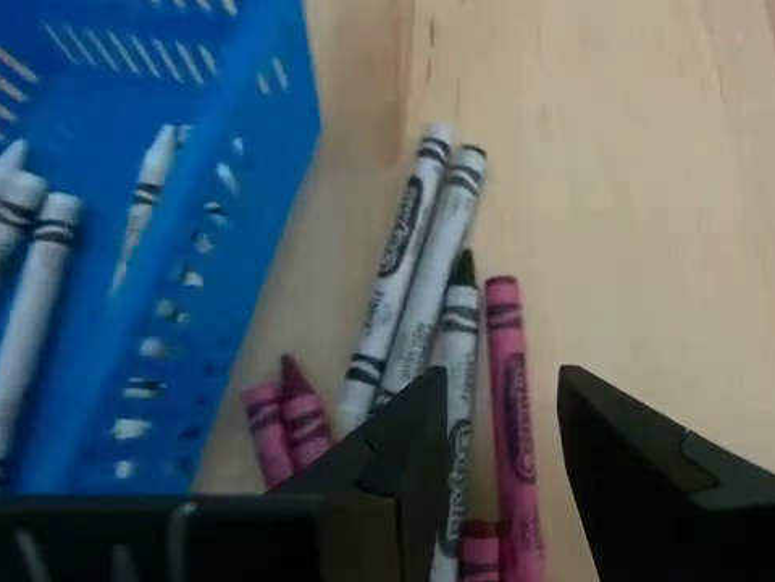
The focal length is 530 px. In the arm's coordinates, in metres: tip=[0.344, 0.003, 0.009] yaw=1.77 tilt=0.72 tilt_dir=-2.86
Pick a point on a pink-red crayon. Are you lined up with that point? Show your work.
Pink-red crayon: at (509, 396)
Going straight down, the gripper lands at: (506, 394)
Gap right in the image: about 0.001 m
Gap up in the image: about -0.001 m
Image right, in the arm's axes = (cos(yaw), sin(yaw)) = (cos(1.77), sin(1.77)) = (-0.198, 0.980)
Image up, in the arm's axes = (-sin(yaw), cos(yaw)) = (-0.980, -0.198)
Move = gap right * image right + gap up * image up = 0.001 * (-0.198, 0.980) + (-0.001) * (-0.980, -0.198) = (0.001, 0.001) m
Target = tip + move = (0.344, 0.003) + (0.001, 0.001) = (0.345, 0.004) m
Distance to move = sqrt(0.001^2 + 0.001^2) = 0.001 m
Lined up (within 0.02 m)? 0.001 < 0.02, so yes
